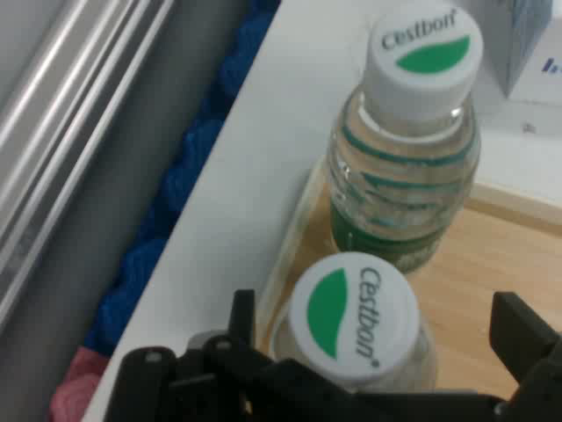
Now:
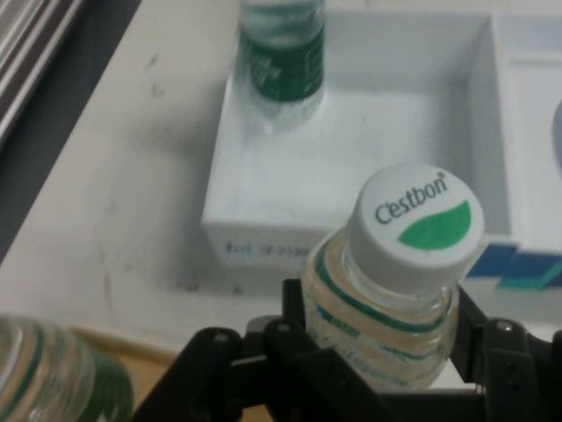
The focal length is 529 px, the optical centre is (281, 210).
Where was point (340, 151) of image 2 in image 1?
out of view
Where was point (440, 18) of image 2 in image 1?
out of view
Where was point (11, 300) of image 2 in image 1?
[264, 118]
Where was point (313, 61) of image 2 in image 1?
out of view
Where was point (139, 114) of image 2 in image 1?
out of view
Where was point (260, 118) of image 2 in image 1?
out of view
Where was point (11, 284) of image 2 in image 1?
[262, 101]
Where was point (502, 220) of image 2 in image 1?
out of view
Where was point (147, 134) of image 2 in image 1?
out of view
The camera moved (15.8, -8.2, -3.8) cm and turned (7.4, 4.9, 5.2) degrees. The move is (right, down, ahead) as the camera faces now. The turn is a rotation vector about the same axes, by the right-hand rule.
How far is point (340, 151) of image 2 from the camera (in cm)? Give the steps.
Match in image 1: out of view, so can't triangulate
Estimated depth ≈ 44.6 cm
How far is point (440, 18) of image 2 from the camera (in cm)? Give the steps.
Match in image 1: out of view, so can't triangulate
Estimated depth ≈ 42.0 cm
